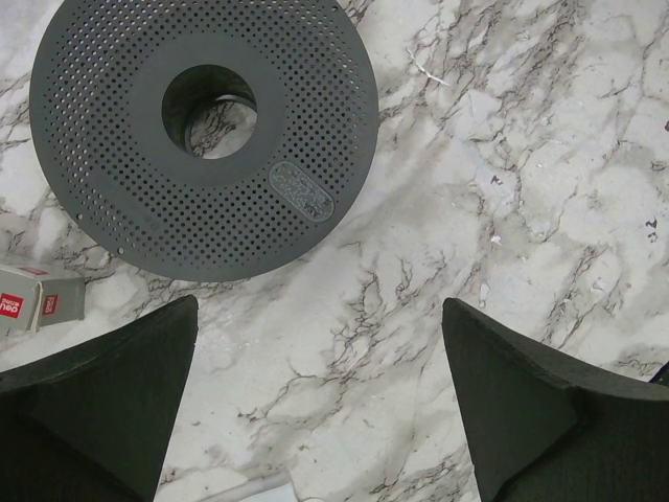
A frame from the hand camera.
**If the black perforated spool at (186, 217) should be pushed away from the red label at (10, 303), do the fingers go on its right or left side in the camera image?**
left

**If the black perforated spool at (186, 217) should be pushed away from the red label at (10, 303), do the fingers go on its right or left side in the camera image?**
left

